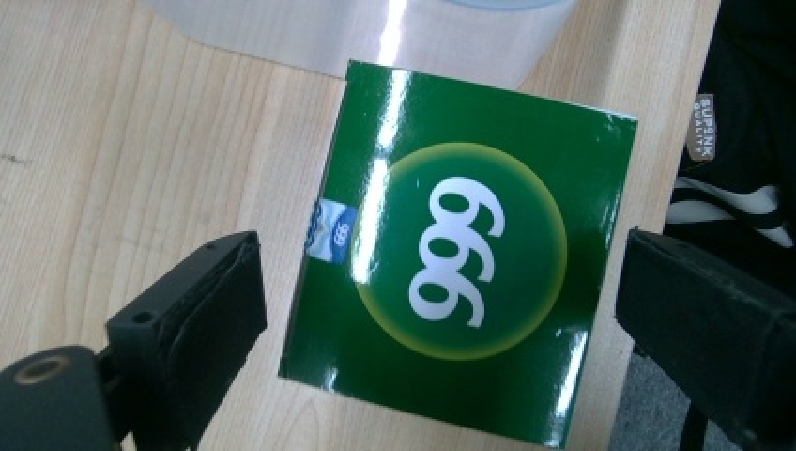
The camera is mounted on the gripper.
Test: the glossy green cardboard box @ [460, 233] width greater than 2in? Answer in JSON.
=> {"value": true}
